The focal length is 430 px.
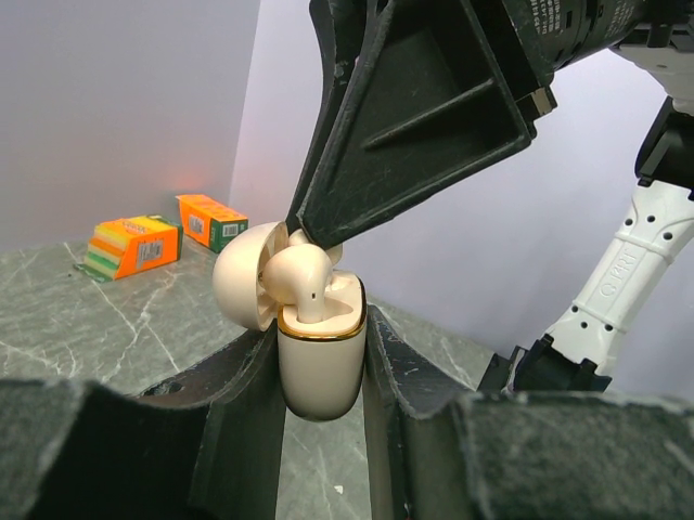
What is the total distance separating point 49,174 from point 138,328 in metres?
0.327

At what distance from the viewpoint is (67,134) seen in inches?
26.60

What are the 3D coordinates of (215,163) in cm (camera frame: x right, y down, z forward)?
(-29.2, -22.4, 95.0)

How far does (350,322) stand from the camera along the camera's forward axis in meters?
0.104

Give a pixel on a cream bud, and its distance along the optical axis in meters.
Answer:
[301,283], 0.101 meters

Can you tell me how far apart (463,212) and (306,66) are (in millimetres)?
431

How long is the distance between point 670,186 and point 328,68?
1.262 ft

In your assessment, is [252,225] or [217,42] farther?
[252,225]

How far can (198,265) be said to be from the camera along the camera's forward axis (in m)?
0.774

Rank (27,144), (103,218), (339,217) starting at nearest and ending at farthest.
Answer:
(339,217), (27,144), (103,218)

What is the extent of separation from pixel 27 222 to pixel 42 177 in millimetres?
78

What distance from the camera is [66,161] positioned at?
2.264 ft

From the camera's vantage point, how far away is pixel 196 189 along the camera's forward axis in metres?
0.938

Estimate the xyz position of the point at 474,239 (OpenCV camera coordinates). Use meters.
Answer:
(0.232, -0.041, 0.766)

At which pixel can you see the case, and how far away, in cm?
[320, 375], 10.2 cm

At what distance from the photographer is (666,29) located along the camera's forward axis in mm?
229

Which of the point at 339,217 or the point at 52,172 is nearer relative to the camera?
the point at 339,217

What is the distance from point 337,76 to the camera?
0.168 metres

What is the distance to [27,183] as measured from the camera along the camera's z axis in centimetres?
65.6
